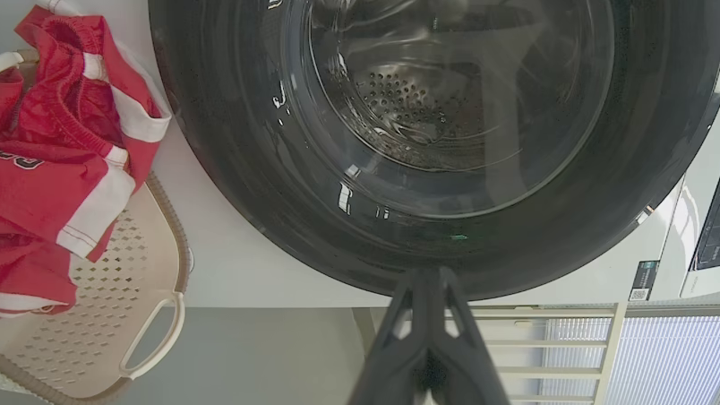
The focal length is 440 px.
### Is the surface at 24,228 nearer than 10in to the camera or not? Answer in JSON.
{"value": false}

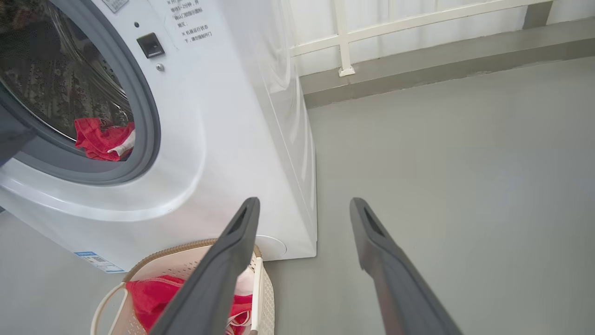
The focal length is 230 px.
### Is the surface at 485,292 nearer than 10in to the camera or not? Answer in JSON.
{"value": false}

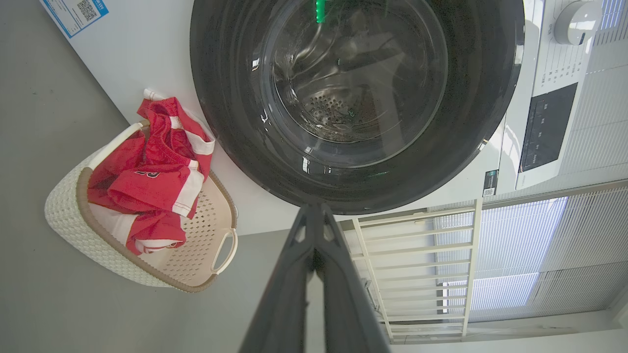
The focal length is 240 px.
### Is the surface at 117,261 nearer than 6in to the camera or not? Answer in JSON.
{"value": false}

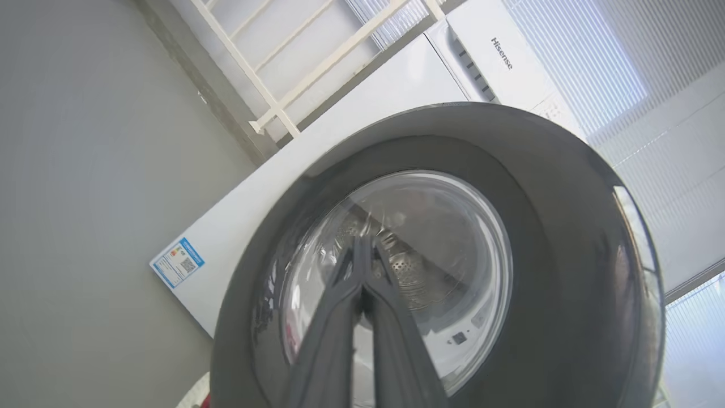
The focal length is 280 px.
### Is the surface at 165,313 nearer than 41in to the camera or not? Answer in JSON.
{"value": true}

